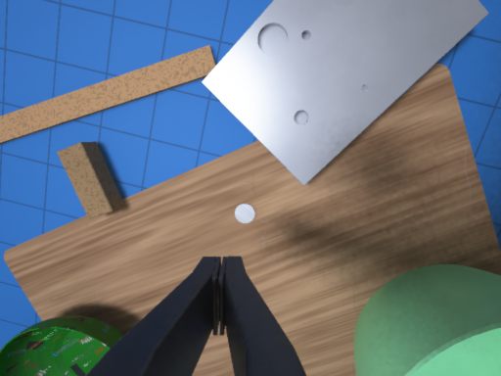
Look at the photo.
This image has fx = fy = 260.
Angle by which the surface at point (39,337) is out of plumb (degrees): 47°
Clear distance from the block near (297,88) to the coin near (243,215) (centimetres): 5 cm
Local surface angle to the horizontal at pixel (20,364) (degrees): 58°
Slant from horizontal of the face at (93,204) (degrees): 0°
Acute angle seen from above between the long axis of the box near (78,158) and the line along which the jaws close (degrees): 70°
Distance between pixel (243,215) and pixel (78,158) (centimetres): 15 cm
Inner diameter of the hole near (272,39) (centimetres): 2 cm
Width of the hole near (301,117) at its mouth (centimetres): 1 cm
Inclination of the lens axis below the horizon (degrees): 78°
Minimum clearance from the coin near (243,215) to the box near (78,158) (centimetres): 11 cm
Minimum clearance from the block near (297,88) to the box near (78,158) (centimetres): 12 cm
